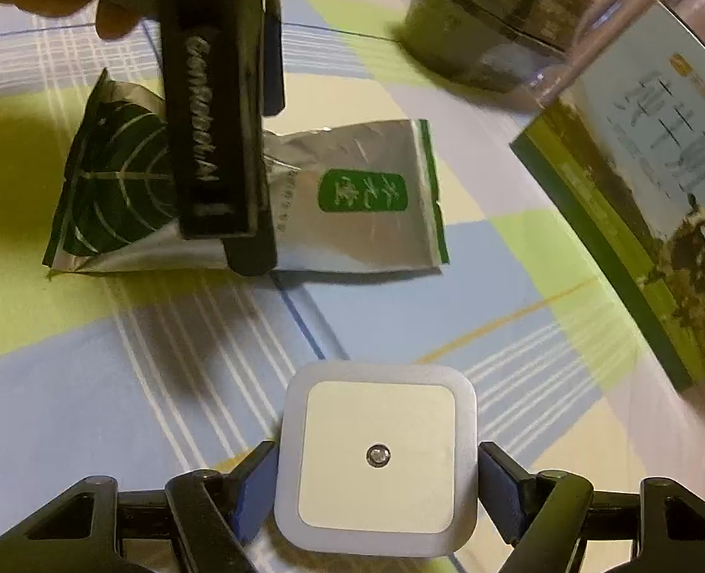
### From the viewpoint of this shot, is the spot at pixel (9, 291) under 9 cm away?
No.

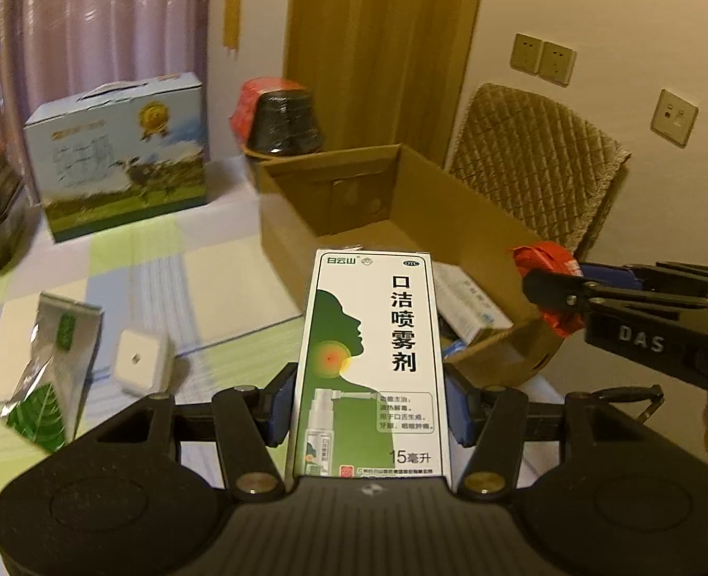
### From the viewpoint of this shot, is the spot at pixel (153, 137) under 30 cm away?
No.

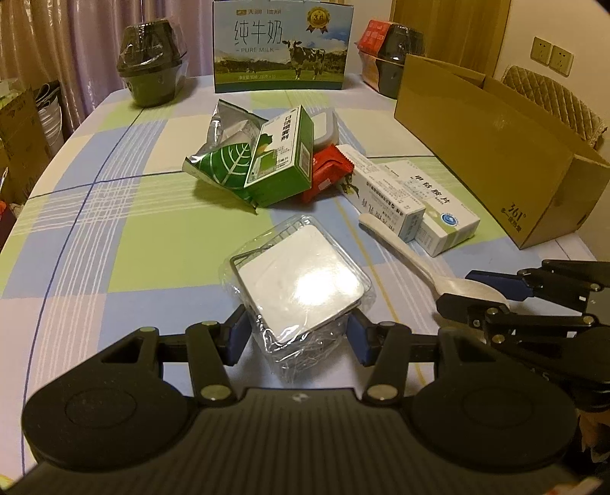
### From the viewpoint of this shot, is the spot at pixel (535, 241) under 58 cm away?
Yes.

